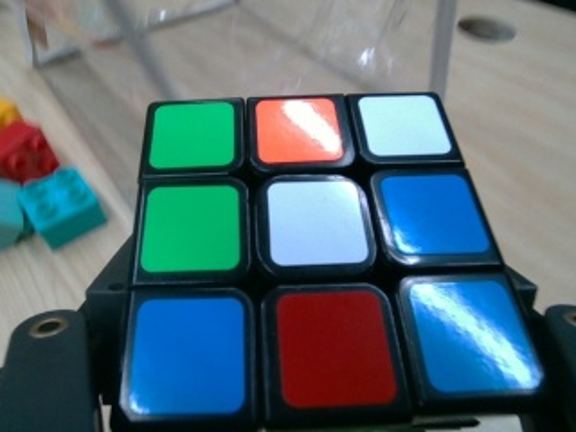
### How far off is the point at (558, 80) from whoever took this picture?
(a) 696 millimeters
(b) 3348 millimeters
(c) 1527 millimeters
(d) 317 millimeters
(d) 317 millimeters

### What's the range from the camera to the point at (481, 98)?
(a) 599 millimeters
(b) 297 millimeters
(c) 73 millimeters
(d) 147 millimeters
(b) 297 millimeters

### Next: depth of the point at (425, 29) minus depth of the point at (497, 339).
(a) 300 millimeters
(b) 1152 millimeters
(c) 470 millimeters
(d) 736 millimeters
(a) 300 millimeters

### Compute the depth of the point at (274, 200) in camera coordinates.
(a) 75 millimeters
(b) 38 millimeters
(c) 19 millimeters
(a) 75 millimeters

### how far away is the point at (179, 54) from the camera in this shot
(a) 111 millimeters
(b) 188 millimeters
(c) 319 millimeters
(c) 319 millimeters

